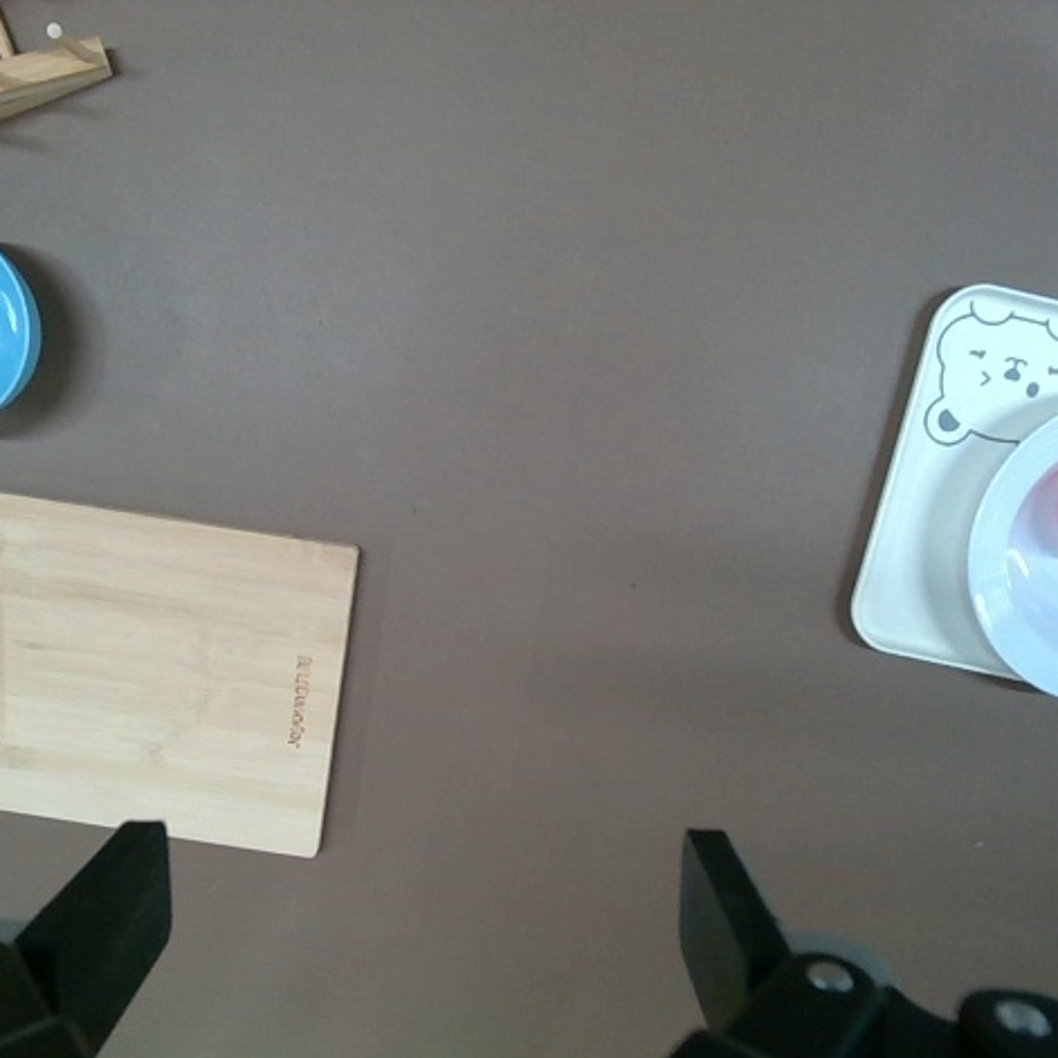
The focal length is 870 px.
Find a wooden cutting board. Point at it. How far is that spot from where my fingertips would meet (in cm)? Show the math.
Where the fingertips would meet: pixel (426, 877), depth ≈ 16.4 cm
Wooden cutting board: pixel (167, 652), depth ≈ 62.9 cm
Ahead = object depth − fingertip depth = 62.9 − 16.4 = 46.5 cm
Right of the fingertips ≈ -21.7 cm
Down from the fingertips ≈ 1.3 cm
Total distance = √(ahead² + right² + down²) = √(46.5² + (-21.7)² + 1.3²) = 51.3 cm
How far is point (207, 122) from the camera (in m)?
0.59
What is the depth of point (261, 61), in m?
0.58
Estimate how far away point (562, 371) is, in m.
0.61
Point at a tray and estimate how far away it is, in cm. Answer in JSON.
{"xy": [1000, 342], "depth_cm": 60.8}
